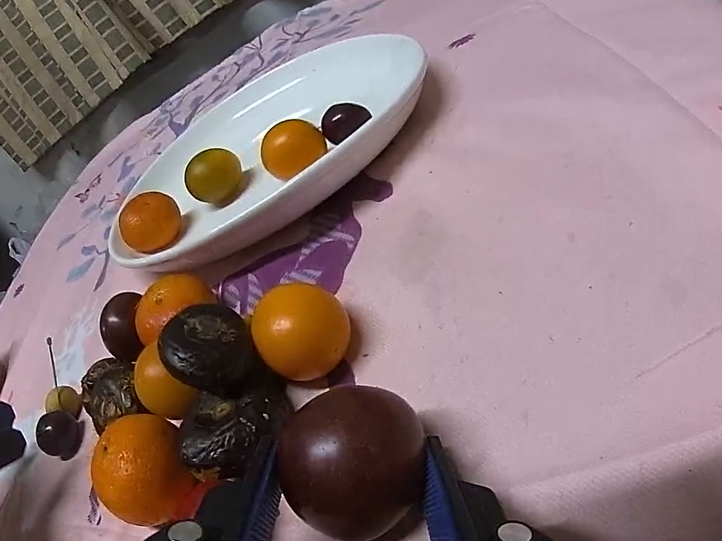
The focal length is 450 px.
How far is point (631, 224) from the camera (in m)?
0.134
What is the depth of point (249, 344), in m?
0.155
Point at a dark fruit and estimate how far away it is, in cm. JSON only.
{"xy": [350, 462], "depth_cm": 9.8}
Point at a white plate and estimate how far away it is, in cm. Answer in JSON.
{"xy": [378, 74], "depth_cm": 28.5}
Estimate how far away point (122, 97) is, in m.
1.037
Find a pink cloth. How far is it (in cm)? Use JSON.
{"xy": [573, 265], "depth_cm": 13.9}
